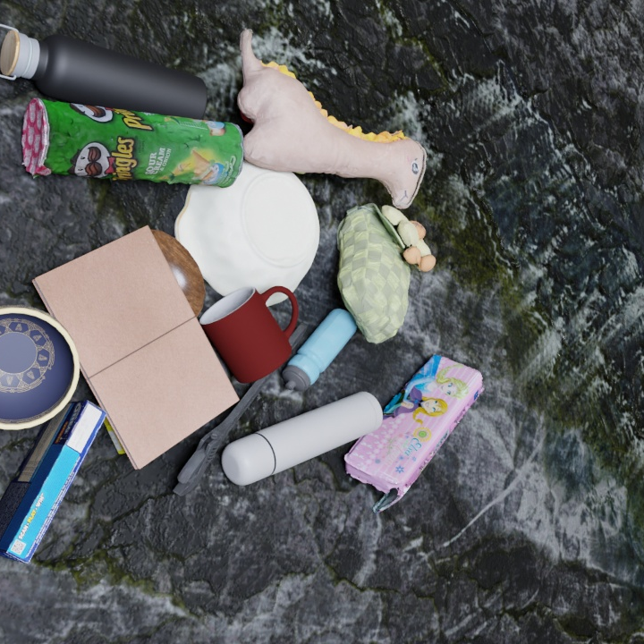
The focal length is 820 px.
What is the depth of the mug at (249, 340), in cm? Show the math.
Edges: (214, 349), (296, 297)
Physical span across the view ≈ 10.8 cm
Apparent span = √((296 - 214)² + (349 - 297)²) = 97 px
Distance from the camera = focal length × physical span / apparent span = 820 × 10.8 / 97 = 91.3 cm
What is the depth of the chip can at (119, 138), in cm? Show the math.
Edges: (22, 135), (243, 150)
Physical span across the view ≈ 22.7 cm
Apparent span = √((243 - 22)² + (150 - 135)²) = 222 px
Distance from the camera = focal length × physical span / apparent span = 820 × 22.7 / 222 = 83.8 cm
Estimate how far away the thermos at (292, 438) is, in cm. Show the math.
Edges: (222, 469), (380, 405)
Physical span across the view ≈ 20.1 cm
Apparent span = √((380 - 222)² + (469 - 405)²) = 170 px
Distance from the camera = focal length × physical span / apparent span = 820 × 20.1 / 170 = 97.0 cm
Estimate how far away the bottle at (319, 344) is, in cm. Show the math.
Edges: (349, 313), (286, 388)
Physical span across the view ≈ 12.0 cm
Apparent span = √((349 - 286)² + (388 - 313)²) = 98 px
Distance from the camera = focal length × physical span / apparent span = 820 × 12.0 / 98 = 100.4 cm
